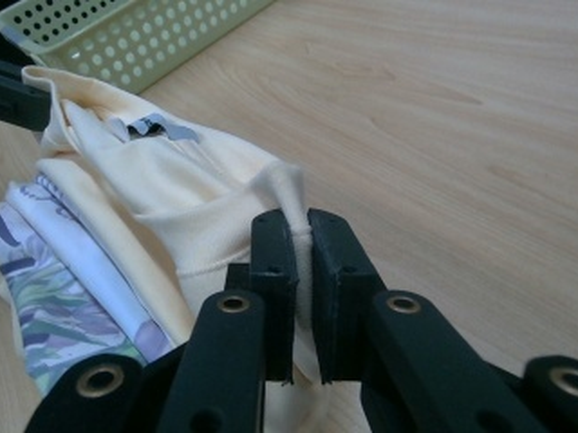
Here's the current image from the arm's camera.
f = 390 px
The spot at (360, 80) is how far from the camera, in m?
approx. 0.333 m

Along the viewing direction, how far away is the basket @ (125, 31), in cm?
approx. 36.3 cm

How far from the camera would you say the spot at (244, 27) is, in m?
approx. 0.446 m

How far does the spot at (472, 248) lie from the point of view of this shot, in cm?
approx. 21.6 cm

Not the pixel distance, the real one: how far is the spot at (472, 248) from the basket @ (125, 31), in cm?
approx. 35.1 cm

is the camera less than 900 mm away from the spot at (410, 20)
yes

